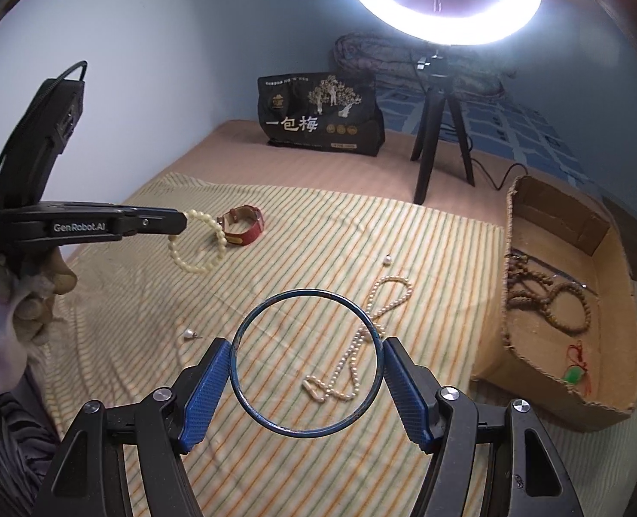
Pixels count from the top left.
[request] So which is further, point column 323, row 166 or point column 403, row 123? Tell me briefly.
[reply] point column 403, row 123
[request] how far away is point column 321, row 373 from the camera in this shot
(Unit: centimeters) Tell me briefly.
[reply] I'd estimate 19.0 cm.
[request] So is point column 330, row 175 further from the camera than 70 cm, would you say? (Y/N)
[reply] N
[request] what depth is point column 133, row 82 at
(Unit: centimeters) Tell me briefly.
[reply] The depth is 36.5 cm.
